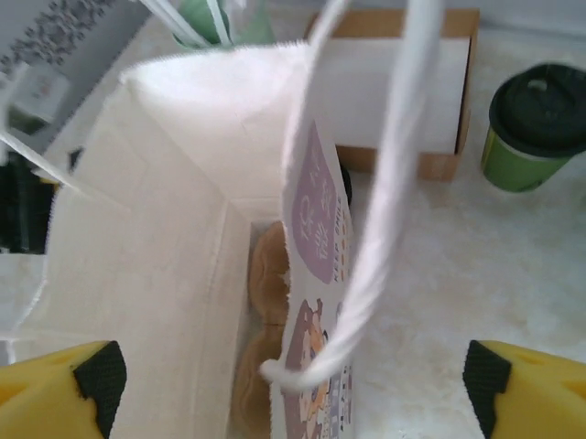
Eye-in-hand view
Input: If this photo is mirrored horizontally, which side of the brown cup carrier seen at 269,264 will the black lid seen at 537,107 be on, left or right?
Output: Left.
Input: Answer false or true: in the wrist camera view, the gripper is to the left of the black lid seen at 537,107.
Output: True.
